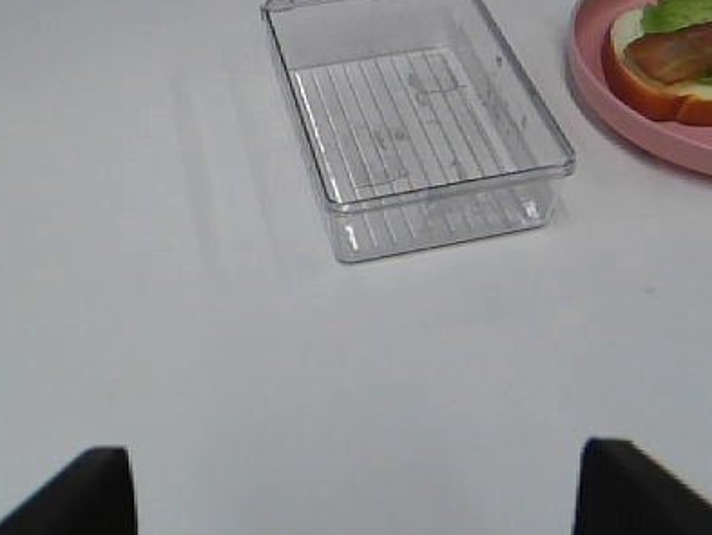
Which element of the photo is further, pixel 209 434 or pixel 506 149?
pixel 506 149

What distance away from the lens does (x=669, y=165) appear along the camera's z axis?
0.529 m

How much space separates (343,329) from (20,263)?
177 mm

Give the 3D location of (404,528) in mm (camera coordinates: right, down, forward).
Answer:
(21, 111, 379)

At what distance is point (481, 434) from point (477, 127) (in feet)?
0.708

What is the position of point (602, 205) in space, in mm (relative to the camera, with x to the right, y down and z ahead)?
(139, -35, 508)

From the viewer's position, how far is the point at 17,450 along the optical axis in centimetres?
40.4

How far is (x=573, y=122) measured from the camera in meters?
0.555

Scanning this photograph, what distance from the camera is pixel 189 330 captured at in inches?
17.64

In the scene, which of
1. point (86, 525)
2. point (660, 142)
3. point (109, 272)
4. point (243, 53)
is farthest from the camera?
point (243, 53)

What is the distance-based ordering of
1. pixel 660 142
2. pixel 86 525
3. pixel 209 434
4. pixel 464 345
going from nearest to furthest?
pixel 86 525 → pixel 209 434 → pixel 464 345 → pixel 660 142

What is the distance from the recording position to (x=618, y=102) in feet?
1.729

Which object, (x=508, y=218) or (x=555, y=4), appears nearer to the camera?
(x=508, y=218)

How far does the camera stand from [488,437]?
40.8 cm

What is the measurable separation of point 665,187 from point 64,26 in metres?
0.410

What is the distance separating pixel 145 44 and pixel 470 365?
0.328 metres

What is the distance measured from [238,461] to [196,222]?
0.153 metres

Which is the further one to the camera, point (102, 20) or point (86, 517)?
point (102, 20)

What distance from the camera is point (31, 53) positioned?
0.598 metres

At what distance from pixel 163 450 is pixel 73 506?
1.038ft

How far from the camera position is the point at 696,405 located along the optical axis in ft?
1.380

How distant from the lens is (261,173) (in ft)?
1.721

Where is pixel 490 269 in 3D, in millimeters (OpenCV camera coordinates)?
(71, 1, 476)
